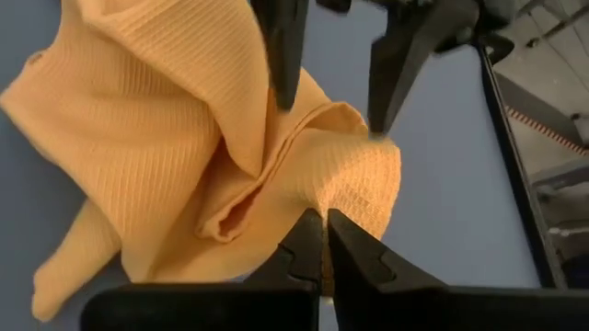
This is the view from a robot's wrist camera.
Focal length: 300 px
distance camera the surface at [520, 281]
Use a full sentence. Measured from the camera, the surface at [520, 281] is 391 mm away.
So how far away from us is the surface at [392, 91] in this picture? Use a full sentence. The distance between the lens and the surface at [392, 91] is 154 mm.
Pick the farther one: the surface at [560, 233] or the surface at [422, 17]. Use a full sentence. When the surface at [560, 233] and the surface at [422, 17] are compared by camera distance, the farther is the surface at [560, 233].
Tell me how far into the scene the surface at [59, 253] sits, measured from the camera. Use a full sentence. From the viewpoint of this photo, the surface at [59, 253] is 172 mm away.
I want to know how far the surface at [162, 242] is from the camera. Use a full sentence. From the lens, the surface at [162, 242] is about 173 mm away.
What's the distance from my viewpoint to the surface at [509, 87]? Use a full sentence. The picture puts the surface at [509, 87] at a depth of 2603 mm.
